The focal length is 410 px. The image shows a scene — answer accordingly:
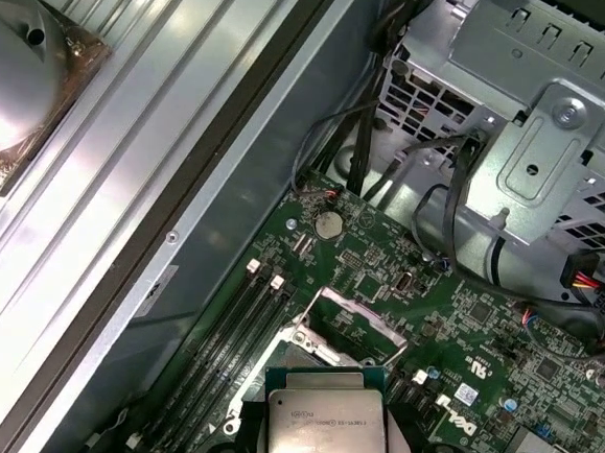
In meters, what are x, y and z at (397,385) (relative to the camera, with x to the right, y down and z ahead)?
(0.066, 0.111, 0.283)

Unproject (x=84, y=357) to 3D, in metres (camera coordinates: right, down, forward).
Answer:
(-0.083, 0.050, 0.152)

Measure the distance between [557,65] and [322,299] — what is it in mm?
200

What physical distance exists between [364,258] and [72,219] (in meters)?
0.245

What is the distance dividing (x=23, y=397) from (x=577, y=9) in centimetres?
32.5

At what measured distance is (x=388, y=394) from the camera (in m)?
0.282

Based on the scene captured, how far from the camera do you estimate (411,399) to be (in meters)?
0.280

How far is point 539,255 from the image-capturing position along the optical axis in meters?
0.306

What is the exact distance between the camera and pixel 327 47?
17.2 cm

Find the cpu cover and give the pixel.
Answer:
(376, 322)

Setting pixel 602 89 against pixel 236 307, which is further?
pixel 236 307

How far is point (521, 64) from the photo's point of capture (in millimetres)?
228

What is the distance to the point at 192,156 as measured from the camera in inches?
6.30

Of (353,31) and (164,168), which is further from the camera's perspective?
(164,168)

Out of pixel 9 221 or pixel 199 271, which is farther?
pixel 9 221

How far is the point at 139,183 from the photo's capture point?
0.345 metres

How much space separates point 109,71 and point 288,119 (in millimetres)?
222

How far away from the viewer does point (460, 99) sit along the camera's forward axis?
238 millimetres
